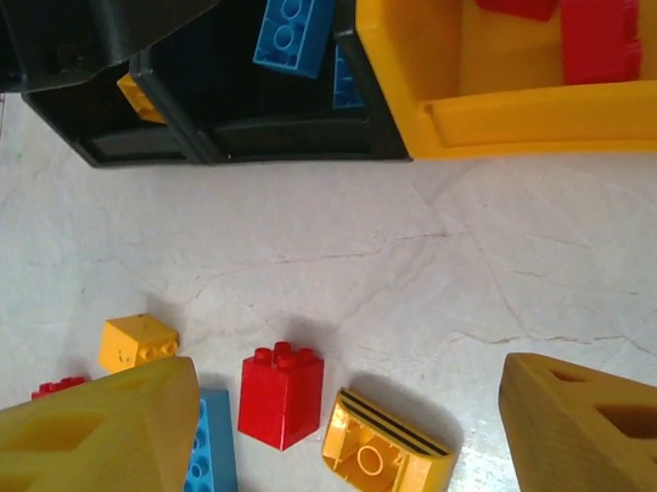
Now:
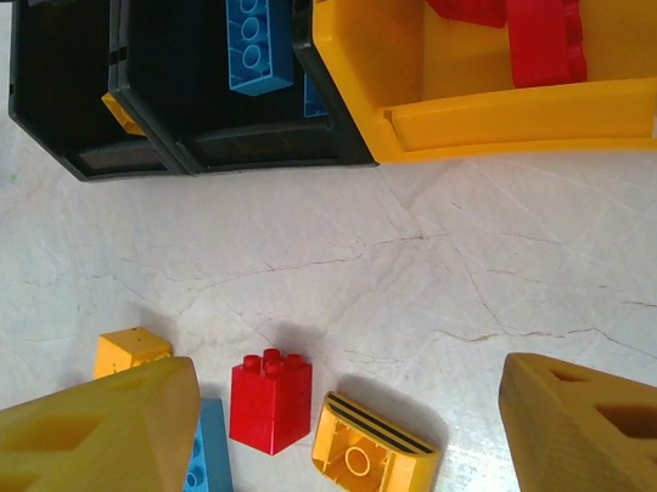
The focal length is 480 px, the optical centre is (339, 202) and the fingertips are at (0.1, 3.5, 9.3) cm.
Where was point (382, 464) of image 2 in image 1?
[395, 464]
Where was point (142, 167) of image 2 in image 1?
[159, 154]
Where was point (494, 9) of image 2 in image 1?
[543, 0]
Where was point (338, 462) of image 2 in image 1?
[350, 460]
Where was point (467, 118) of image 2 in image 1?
[513, 114]
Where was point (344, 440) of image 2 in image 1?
[357, 438]
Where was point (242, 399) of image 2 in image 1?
[252, 392]
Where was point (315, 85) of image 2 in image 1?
[352, 75]
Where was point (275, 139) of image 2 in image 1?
[304, 130]
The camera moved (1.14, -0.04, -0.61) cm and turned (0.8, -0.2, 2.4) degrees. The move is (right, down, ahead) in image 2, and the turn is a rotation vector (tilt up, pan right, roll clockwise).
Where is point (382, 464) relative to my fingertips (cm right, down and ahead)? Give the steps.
Same point in image 1: (395, 464)
Lens distortion: small
Corrected for the turn = (395, 464) rotated by (-0.8, 0.2, -2.4) degrees = (408, 470)
Parallax in x = 408 - 382 = 26 px
Pixels from centre = 408 - 339 = 69 px
Depth = (focal length × move right - pixels from centre × move ahead) / parallax = (480 × 1.14 - 69 × (-0.61)) / 26 = (547.2 - (-42.09)) / 26 = 589.29 / 26 = 22.7 cm
Right of the camera ≈ 2.0 cm
Down from the camera ≈ 12.6 cm
Offset = (right, down, depth) - fingertips = (2.0, 12.6, 22.7) - (0.1, 3.5, 9.3) = (1.9, 9.1, 13.4) cm
Is that point where the fingertips would close? no
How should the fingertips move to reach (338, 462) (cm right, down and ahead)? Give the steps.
Same point in image 1: (350, 460)
Lens distortion: small
Corrected for the turn = (350, 460) rotated by (-0.8, 0.2, -2.4) degrees = (363, 468)
Parallax in x = 363 - 338 = 25 px
Pixels from centre = 363 - 339 = 24 px
Depth = (focal length × move right - pixels from centre × move ahead) / parallax = (480 × 1.14 - 24 × (-0.61)) / 25 = (547.2 - (-14.64)) / 25 = 561.84 / 25 = 22.5 cm
Right of the camera = (x - centre x) × depth / focal length = (338 - 339) × 22.5 / 480 = 0.0 cm
Down from the camera = (y - centre y) × depth / focal length = (462 - 202) × 22.5 / 480 = 12.2 cm
Offset = (right, down, depth) - fingertips = (0.0, 12.2, 22.5) - (0.1, 3.5, 9.3) = (-0.1, 8.7, 13.2) cm
Is that point where the fingertips would close? no
